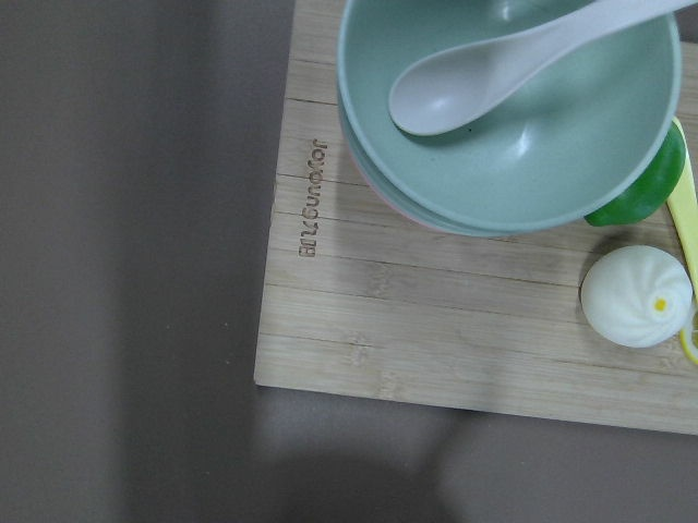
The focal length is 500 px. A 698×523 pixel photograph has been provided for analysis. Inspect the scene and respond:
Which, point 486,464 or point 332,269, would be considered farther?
point 486,464

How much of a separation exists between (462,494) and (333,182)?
0.222 meters

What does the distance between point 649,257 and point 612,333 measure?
0.157 ft

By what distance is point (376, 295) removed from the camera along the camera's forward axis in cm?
30.9

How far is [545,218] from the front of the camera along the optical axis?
0.653ft

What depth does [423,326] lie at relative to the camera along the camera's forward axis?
311 millimetres

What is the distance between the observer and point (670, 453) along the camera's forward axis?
332 millimetres

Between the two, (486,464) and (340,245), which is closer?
(340,245)

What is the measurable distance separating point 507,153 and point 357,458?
8.48 inches

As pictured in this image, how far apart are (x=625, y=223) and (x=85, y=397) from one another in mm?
348

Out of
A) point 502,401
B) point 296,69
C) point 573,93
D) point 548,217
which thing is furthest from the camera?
point 502,401

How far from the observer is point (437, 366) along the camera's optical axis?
31.4cm

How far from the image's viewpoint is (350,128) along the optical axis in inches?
7.74

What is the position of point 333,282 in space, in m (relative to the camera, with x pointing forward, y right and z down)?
(0.308, -0.010, 0.014)

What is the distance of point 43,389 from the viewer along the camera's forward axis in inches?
12.95

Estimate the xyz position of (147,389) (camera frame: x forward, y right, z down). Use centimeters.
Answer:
(32.9, -13.2, 8.5)

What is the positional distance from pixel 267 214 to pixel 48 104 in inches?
5.96

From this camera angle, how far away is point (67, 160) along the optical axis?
0.315 m

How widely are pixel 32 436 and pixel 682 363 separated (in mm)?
422

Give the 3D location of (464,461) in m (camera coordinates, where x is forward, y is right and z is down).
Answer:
(0.333, 0.075, 0.133)

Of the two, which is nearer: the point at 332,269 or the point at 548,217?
the point at 548,217

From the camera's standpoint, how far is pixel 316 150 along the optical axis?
0.300 m

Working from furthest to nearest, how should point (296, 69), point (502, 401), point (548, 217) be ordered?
1. point (502, 401)
2. point (296, 69)
3. point (548, 217)
